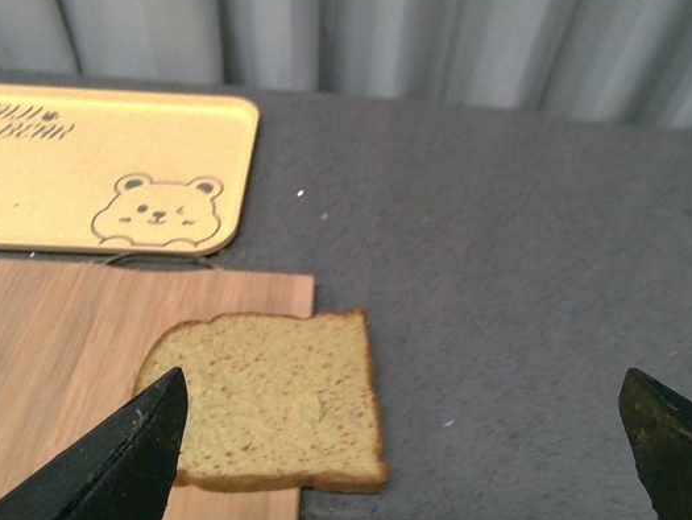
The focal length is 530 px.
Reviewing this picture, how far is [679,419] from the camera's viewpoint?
82mm

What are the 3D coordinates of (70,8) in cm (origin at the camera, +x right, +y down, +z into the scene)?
(-29.4, -26.8, 56.1)

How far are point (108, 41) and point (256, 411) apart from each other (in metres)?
0.479

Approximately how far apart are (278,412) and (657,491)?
0.238m

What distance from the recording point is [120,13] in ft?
1.812

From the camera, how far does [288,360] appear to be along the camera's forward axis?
1.068 feet

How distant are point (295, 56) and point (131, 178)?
23.4cm

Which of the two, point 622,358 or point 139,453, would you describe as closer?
point 139,453

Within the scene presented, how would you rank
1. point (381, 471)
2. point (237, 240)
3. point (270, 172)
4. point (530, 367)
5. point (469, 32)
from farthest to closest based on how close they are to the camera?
point (469, 32) → point (270, 172) → point (237, 240) → point (530, 367) → point (381, 471)

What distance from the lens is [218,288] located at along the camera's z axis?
383 millimetres

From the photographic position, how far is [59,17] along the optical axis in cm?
56.4

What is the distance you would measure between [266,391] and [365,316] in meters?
0.085

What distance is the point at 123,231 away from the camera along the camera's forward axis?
43.4cm

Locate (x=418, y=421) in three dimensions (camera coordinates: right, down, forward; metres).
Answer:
(0.047, 0.105, 0.338)

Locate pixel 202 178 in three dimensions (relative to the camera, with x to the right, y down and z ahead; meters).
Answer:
(-0.132, -0.075, 0.485)

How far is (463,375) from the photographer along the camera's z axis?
0.363 meters

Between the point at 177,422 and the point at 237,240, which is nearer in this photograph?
the point at 177,422

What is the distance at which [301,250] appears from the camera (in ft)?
1.427

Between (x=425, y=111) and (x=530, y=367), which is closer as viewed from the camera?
(x=530, y=367)

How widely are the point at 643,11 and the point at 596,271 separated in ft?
0.982

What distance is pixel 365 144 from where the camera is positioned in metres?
0.549

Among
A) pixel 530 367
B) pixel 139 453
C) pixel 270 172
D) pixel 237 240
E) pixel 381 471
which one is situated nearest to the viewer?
pixel 139 453

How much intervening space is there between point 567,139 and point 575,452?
0.375 meters
